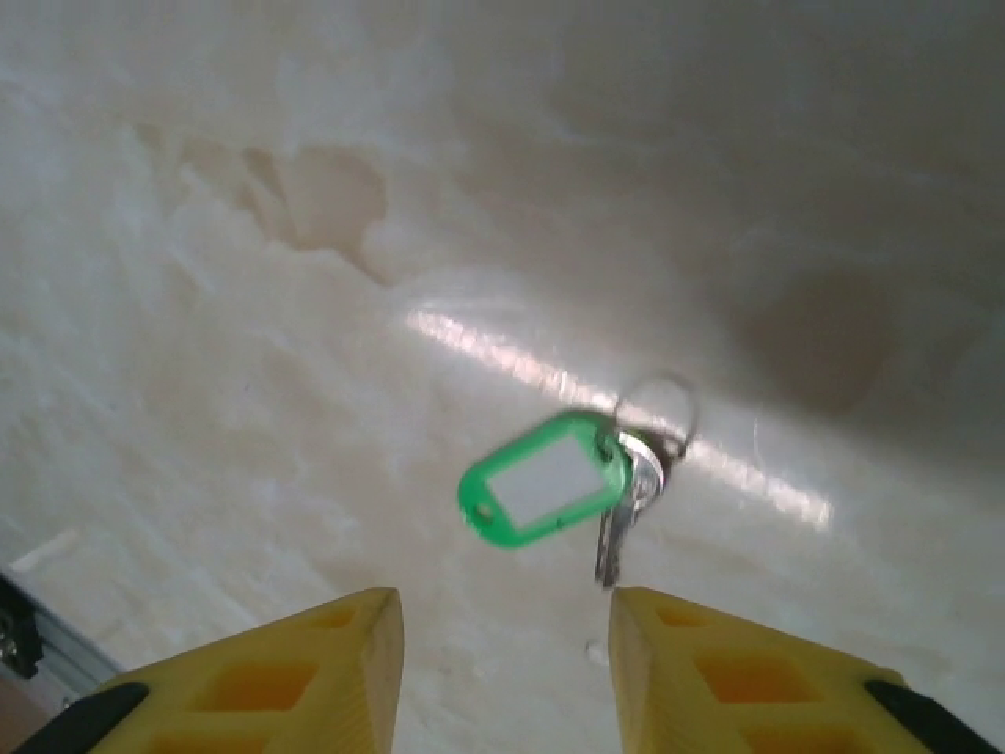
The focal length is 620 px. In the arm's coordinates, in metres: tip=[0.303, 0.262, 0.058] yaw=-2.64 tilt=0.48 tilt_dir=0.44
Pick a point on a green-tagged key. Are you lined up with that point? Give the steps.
Green-tagged key: pixel (542, 479)
Going straight down, the gripper lands at: (605, 471)
Error right in the image ≈ -0.015 m
Error up in the image ≈ -0.006 m
Image right, in the arm's axes = (cos(yaw), sin(yaw)) = (cos(-2.64), sin(-2.64)) = (-0.877, -0.481)
Image up, in the arm's axes = (-sin(yaw), cos(yaw)) = (0.481, -0.877)
Move = error right * image right + error up * image up = -0.015 * (-0.877, -0.481) + (-0.006) * (0.481, -0.877) = (0.010, 0.012) m
Target = tip + move = (0.303, 0.262) + (0.010, 0.012) = (0.313, 0.274) m
Distance to move = sqrt(0.010^2 + 0.012^2) = 0.016 m
Lined up (within 0.02 m)? 0.016 < 0.02, so yes
